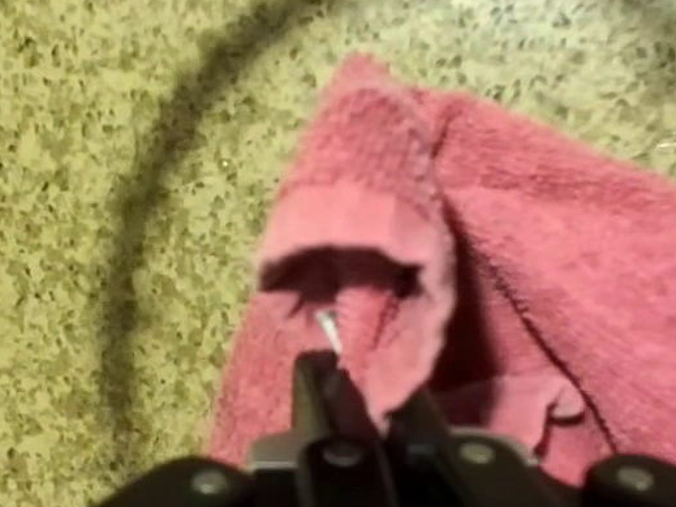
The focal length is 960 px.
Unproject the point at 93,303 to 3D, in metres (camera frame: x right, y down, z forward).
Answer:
(-0.073, 0.015, 0.279)

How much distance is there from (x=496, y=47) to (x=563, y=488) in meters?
0.146

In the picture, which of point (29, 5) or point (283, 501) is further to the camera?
point (29, 5)

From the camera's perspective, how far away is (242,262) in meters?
0.268

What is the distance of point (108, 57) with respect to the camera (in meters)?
0.275

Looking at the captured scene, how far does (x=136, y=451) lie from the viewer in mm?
279

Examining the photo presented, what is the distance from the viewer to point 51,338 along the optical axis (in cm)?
28.3

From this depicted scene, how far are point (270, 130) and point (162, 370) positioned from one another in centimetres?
7.6

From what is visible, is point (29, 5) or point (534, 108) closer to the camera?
point (534, 108)

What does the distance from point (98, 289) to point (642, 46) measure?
0.157 m

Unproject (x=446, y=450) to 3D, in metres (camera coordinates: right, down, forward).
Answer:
(0.015, 0.028, 0.136)

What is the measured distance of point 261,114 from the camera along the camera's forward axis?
26.5cm

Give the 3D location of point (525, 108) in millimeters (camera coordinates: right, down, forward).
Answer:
(45, -35, 250)

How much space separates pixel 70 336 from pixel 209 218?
0.189 ft

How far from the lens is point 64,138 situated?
279 mm

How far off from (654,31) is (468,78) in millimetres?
43

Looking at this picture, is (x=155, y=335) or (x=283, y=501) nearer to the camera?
(x=283, y=501)

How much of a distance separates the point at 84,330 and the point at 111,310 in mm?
11

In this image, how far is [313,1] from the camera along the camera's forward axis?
0.854 feet

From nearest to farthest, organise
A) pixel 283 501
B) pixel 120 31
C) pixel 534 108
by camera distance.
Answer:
pixel 283 501 < pixel 534 108 < pixel 120 31

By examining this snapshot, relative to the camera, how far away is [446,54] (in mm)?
253

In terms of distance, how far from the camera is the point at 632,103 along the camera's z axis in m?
0.244

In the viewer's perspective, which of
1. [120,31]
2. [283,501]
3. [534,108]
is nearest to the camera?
[283,501]
